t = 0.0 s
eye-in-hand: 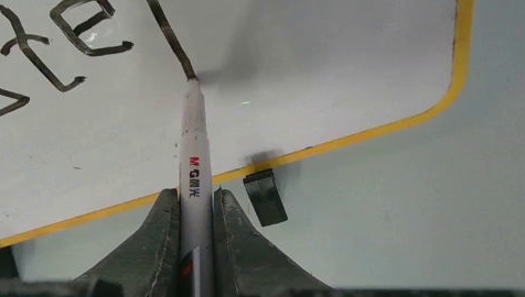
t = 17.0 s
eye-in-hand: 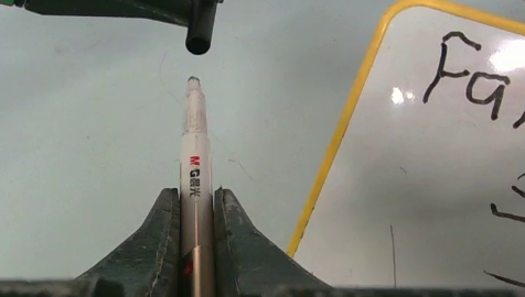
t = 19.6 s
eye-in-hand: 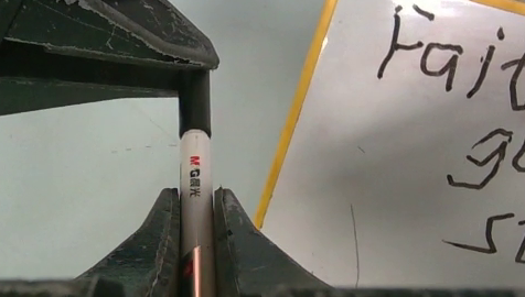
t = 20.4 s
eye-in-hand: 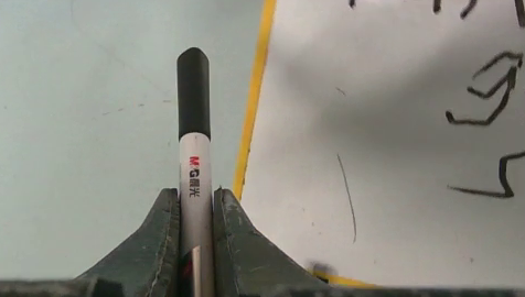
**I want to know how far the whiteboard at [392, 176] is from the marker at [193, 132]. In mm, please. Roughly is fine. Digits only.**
136

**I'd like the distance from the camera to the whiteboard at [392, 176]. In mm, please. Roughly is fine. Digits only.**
256

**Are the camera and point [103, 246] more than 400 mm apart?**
no

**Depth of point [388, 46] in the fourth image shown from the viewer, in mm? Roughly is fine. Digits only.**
227

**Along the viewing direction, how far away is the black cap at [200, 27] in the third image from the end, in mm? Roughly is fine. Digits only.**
215

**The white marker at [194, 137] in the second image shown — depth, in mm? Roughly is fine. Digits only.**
152

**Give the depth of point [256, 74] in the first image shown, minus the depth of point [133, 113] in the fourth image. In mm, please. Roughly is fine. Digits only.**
-171

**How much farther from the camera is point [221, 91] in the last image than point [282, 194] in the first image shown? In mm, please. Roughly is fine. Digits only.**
118

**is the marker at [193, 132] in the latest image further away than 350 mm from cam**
no

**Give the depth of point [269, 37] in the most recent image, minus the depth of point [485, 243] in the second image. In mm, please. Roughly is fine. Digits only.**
-55

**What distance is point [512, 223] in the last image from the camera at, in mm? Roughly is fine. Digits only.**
259

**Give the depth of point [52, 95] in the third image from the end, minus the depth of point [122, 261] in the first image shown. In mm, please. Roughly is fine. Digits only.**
332

